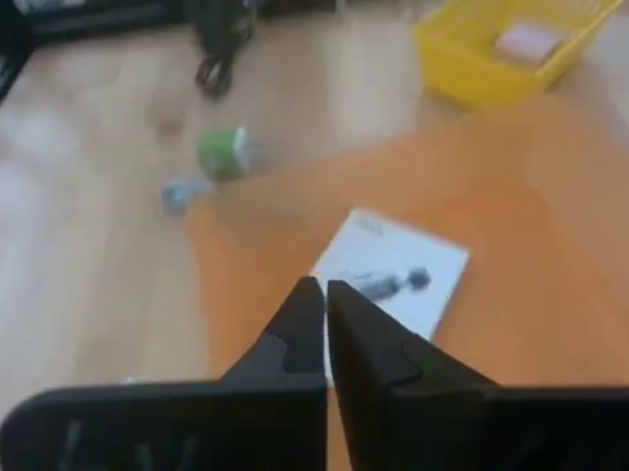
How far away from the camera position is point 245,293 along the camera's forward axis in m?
0.291

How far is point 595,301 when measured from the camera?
26.6 cm

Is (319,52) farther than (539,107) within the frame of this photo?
Yes

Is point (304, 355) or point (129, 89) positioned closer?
point (304, 355)

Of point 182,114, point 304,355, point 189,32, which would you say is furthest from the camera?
point 189,32

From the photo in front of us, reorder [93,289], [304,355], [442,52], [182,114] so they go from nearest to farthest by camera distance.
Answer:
[304,355] < [93,289] < [442,52] < [182,114]

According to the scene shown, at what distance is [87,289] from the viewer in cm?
30.6

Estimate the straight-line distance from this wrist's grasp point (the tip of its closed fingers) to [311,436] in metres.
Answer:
0.073

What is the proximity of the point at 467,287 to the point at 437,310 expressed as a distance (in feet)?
0.125

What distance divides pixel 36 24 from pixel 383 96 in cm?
45.7

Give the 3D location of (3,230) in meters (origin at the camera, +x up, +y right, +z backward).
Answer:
(0.004, -0.266, -0.350)

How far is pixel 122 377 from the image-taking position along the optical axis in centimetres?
26.4

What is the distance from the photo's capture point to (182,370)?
264mm

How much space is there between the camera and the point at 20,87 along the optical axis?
480mm

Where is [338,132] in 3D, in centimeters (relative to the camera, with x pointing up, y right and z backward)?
(9.0, 2.1, -37.5)

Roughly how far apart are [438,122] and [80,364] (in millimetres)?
332

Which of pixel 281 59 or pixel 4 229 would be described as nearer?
pixel 4 229

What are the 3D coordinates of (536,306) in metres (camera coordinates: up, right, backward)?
(-0.044, 0.136, -0.267)

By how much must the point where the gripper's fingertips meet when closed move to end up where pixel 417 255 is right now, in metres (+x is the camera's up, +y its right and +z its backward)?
(0.005, 0.060, -0.166)

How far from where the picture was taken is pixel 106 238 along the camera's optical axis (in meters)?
0.332

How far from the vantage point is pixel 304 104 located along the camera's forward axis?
0.403 meters

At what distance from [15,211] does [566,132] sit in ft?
1.539

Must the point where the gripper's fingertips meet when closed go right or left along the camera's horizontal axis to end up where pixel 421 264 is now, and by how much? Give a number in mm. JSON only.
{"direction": "right", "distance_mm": 61}

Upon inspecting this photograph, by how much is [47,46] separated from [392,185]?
0.490 m

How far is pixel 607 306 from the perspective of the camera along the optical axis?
26.3 centimetres

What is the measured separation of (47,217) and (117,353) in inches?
6.18

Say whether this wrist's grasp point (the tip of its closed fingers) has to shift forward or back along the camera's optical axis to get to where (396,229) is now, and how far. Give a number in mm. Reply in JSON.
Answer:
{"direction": "forward", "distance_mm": 181}
